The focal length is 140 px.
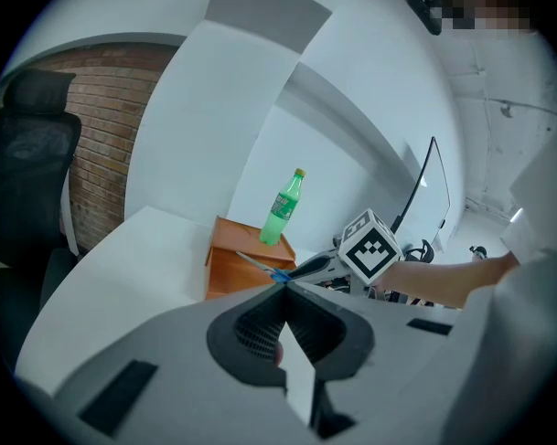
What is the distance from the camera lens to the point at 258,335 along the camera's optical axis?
2.69 inches

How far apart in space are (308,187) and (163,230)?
2.209ft

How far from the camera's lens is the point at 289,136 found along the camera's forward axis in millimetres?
589

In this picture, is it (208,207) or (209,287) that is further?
(208,207)

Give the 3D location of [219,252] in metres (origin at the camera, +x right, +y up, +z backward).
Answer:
(-0.142, -0.074, -0.319)

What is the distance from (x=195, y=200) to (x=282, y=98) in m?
0.584

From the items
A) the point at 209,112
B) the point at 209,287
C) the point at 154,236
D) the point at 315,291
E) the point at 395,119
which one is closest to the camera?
the point at 315,291

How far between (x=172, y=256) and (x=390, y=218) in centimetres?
151.8

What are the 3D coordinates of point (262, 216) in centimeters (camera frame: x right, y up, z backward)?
(-8.8, 3.4, -73.0)

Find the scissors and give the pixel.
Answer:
(262,265)

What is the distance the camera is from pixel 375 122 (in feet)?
1.642

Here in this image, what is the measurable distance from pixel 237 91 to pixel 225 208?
0.395 meters

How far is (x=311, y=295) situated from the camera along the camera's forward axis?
8.0 cm

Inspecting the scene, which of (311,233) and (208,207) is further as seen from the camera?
(311,233)

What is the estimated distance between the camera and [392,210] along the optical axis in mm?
1030

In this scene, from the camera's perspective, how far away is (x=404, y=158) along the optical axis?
25.20 inches

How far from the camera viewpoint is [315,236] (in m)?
0.896

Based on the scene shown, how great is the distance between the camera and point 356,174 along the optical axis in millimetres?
778
